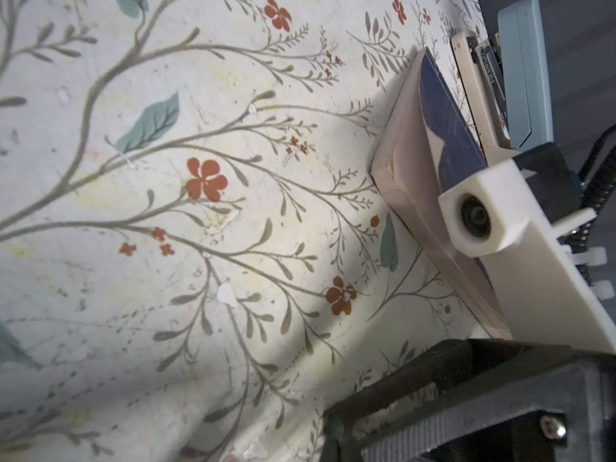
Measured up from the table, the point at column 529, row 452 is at 0.072 metres.
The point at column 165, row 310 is 0.000 metres above the table.
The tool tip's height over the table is 0.036 metres.
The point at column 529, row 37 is 0.058 metres above the table.
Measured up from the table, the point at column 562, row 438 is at 0.082 metres.
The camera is 0.110 metres above the table.
